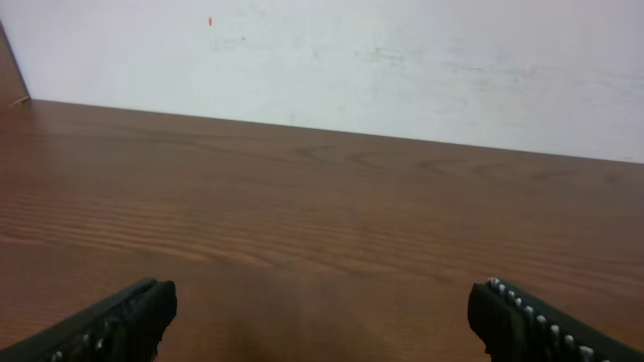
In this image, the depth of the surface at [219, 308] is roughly 27.2 cm.
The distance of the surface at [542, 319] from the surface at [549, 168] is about 61.9 cm.
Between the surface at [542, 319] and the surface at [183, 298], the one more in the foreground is the surface at [542, 319].
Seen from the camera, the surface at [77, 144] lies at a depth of 47.6 cm.
